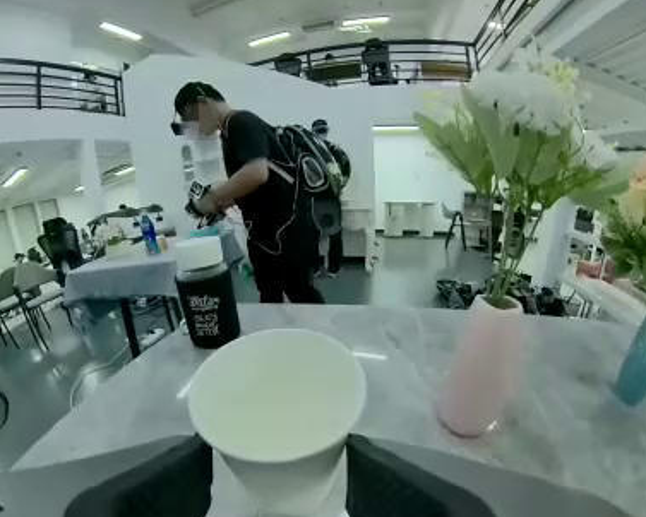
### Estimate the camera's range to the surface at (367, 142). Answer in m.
3.21 meters

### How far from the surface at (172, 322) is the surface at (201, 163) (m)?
2.58 meters

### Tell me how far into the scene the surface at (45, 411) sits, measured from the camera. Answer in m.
0.89 meters

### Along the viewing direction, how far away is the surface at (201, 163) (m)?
3.37 meters

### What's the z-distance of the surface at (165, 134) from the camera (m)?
3.35 meters

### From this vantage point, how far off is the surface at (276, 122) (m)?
3.22 meters

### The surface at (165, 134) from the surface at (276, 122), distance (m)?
1.71 meters

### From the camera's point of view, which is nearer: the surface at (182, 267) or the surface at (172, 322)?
the surface at (182, 267)

